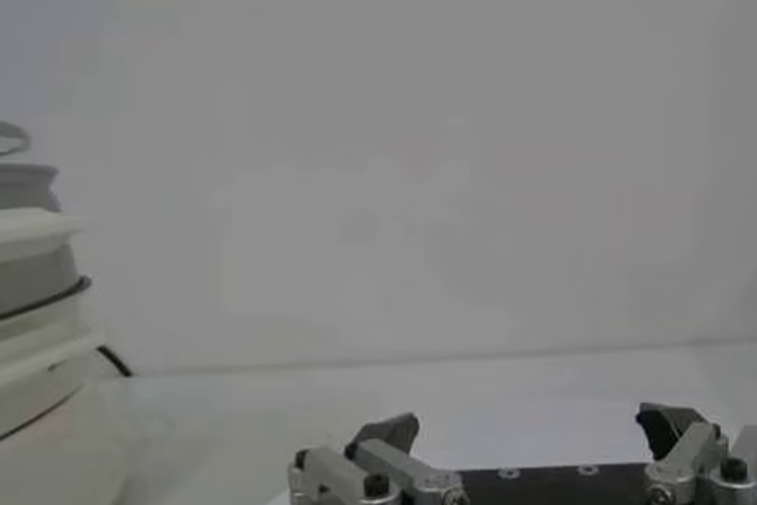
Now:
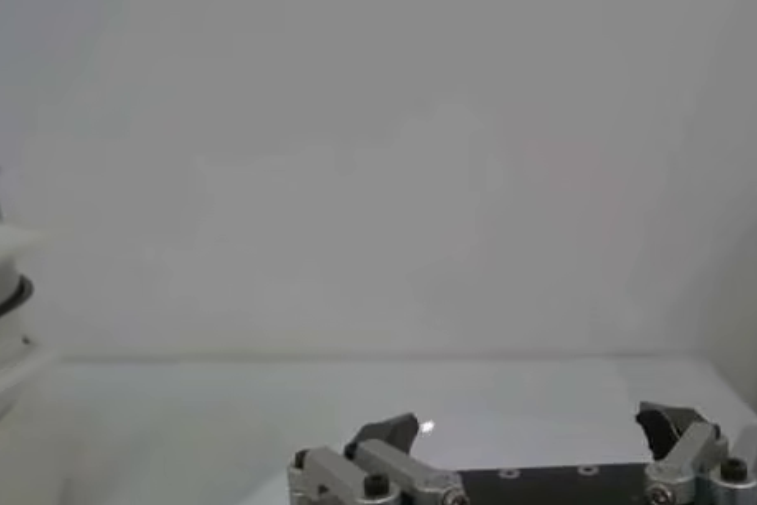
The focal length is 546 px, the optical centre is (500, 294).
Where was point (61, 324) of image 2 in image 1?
[141, 335]
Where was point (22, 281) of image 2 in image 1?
[82, 279]
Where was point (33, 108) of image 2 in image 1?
[109, 130]
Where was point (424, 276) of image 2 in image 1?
[478, 267]
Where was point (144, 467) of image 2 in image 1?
[204, 462]
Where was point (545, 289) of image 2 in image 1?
[606, 273]
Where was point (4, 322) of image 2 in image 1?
[56, 308]
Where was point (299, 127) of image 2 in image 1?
[345, 124]
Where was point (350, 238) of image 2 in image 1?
[401, 232]
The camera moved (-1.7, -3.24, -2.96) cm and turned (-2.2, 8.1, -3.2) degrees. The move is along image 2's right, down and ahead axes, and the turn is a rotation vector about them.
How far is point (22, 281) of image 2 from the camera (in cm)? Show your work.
Match in image 1: (82, 279)
Lens distortion: too large to triangulate
Estimated depth ≈ 32.4 cm
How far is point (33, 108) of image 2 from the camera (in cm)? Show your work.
Match in image 1: (109, 130)
Lens distortion: small
Corrected for the turn = (109, 130) rotated by (2.2, -8.1, 3.2) degrees = (-17, 58)
Parallax in x = -17 − 33 = -50 px
Pixels from centre = -17 − 500 = -517 px
Depth = (focal length × move right − pixels from centre × move ahead) / parallax = (546 × (-1.7) − (-517) × (-2.96)) / (-50) = (-928.2 − 1530.32) / (-50) = -2458.52 / (-50) = 49.2 cm
